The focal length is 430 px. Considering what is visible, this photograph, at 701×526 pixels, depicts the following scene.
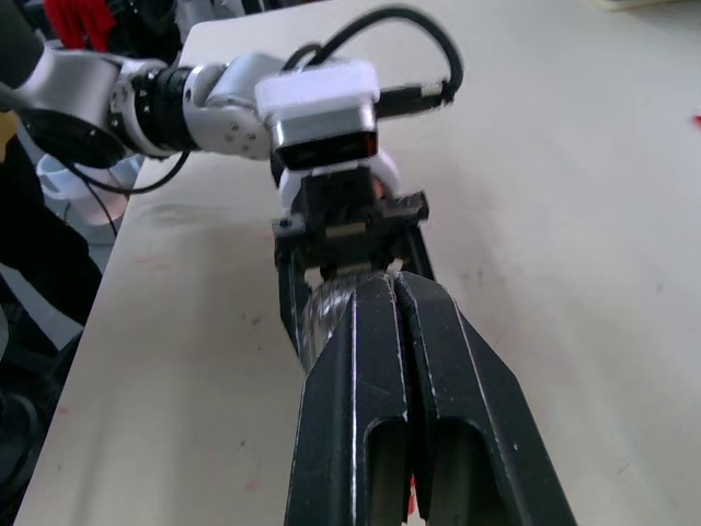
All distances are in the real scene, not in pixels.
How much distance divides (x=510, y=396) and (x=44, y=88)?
0.350 meters

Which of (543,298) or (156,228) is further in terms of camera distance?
(156,228)

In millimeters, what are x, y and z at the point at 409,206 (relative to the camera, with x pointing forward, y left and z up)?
(203, -27, 27)

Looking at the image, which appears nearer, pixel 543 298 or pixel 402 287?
pixel 402 287

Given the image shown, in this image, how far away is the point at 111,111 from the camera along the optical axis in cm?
30.6

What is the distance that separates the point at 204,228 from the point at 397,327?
300 millimetres

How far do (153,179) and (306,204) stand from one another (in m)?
0.259

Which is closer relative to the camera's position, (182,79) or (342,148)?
(342,148)

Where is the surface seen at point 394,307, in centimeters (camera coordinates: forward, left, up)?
(7.5, -0.7, -0.8)

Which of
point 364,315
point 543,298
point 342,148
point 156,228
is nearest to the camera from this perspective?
point 364,315

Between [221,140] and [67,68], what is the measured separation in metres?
0.117

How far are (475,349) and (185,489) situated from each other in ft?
0.640

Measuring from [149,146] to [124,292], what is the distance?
0.109 metres

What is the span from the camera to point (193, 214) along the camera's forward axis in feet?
1.162

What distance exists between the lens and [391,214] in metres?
0.201

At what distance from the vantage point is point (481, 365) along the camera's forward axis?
6.4 cm

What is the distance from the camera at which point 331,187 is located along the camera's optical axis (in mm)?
204

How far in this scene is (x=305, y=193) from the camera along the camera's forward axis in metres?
0.204

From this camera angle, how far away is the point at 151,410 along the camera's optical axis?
0.773 feet

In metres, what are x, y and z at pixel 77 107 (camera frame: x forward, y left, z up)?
(0.294, 0.190, 0.107)

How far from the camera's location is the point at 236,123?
0.279 metres

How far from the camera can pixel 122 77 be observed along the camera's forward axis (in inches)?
11.95

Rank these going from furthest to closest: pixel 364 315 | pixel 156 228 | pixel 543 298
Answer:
pixel 156 228 > pixel 543 298 > pixel 364 315
